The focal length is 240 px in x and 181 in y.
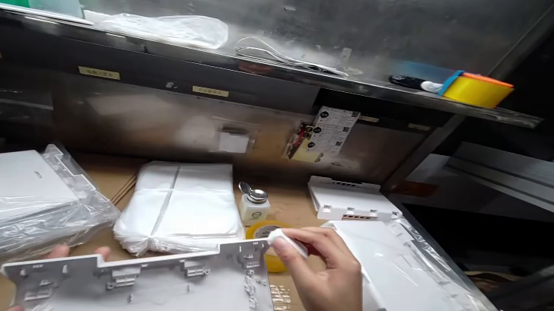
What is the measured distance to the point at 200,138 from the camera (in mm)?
646

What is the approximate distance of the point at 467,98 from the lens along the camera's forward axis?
0.453m

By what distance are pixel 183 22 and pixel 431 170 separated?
0.939 meters

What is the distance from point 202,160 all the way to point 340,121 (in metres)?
0.381

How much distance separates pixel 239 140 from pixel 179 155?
180 mm

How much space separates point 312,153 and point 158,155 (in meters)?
0.417

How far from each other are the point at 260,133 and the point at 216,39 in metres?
0.298

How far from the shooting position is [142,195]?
46.2 cm

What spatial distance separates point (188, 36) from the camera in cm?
36.4

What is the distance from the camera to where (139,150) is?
0.624 meters

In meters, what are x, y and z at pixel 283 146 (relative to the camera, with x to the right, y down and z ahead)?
(0.015, -0.030, 0.647)

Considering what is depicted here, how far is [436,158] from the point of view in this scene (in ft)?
2.880

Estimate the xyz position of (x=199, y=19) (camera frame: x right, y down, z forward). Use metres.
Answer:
(-0.118, -0.269, 0.369)

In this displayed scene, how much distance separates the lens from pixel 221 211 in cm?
47.1

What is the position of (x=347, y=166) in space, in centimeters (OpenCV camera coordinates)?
(20.6, 4.5, 71.2)

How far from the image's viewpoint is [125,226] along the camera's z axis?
15.01 inches

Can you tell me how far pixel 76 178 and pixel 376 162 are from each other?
738mm

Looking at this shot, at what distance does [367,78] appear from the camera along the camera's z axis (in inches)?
21.22
